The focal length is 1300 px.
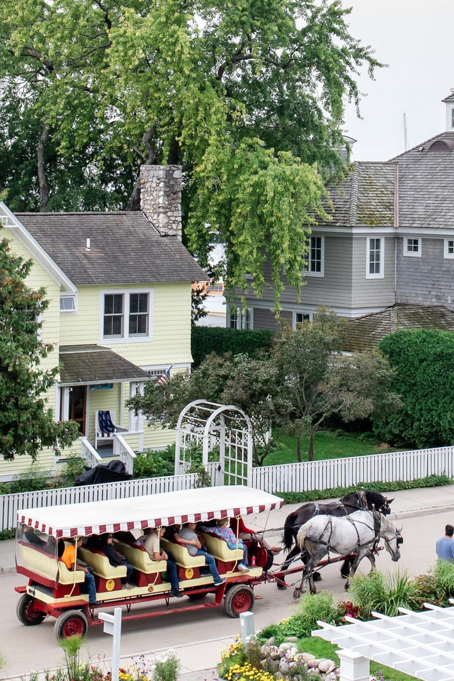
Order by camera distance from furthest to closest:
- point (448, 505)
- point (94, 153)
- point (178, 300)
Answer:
point (94, 153), point (178, 300), point (448, 505)

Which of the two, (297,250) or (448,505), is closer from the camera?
(448,505)

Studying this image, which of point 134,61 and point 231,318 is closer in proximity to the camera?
point 134,61

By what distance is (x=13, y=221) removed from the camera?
33.4 meters

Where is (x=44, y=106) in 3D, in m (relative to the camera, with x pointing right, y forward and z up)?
(-6.19, 43.65, 7.91)

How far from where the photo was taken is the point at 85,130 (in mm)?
43717

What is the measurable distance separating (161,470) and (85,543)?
35.0ft

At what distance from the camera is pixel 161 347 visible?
129 ft

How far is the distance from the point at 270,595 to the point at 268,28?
2337cm

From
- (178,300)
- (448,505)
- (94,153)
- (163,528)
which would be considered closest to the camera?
(163,528)

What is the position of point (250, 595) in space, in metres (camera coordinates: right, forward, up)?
(0.42, 23.04, -4.39)

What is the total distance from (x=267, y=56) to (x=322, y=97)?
2471mm

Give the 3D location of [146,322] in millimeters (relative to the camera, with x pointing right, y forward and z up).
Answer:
(-2398, 38933, 547)

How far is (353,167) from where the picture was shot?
49.5 metres

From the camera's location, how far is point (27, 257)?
109 feet

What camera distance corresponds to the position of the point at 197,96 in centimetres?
4096

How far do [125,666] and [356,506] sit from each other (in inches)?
268

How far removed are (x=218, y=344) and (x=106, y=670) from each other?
27807 millimetres

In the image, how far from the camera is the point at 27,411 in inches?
1073

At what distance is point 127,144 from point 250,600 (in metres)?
25.0

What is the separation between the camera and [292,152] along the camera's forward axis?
4444 centimetres

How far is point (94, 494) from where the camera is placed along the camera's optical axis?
29.1 meters

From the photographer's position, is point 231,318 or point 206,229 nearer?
point 206,229
